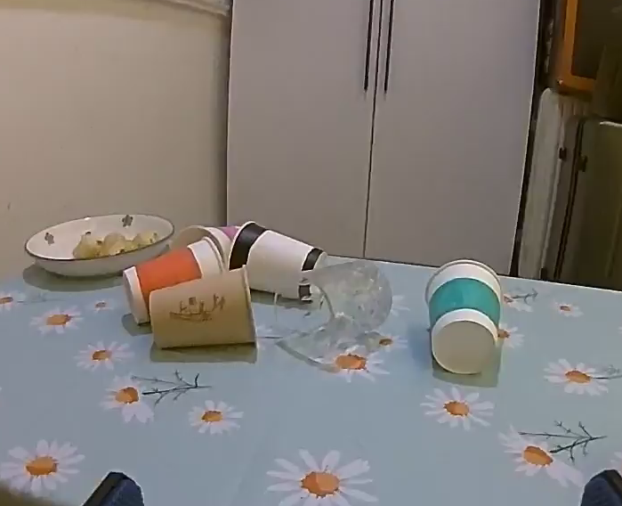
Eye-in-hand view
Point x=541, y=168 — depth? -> 1603 mm
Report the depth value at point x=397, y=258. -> 1896 mm
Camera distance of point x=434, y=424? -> 377 mm
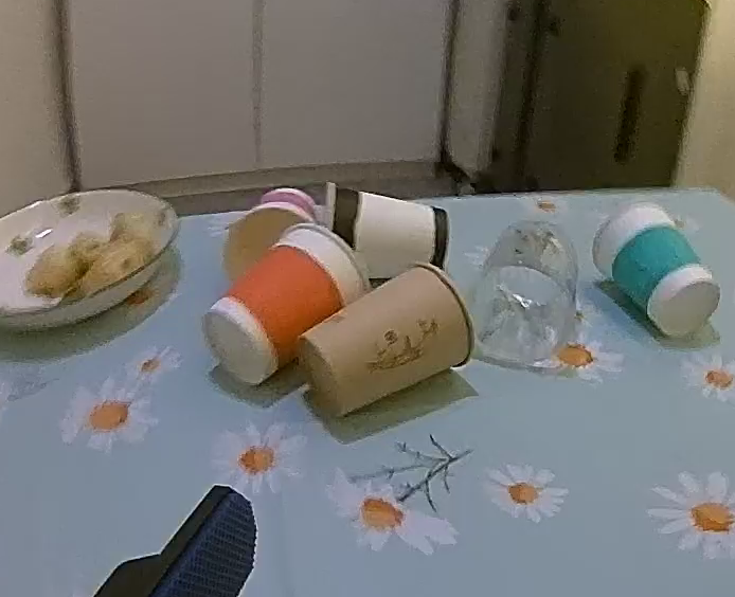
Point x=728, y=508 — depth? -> 306 mm
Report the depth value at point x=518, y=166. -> 1480 mm
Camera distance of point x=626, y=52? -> 1230 mm
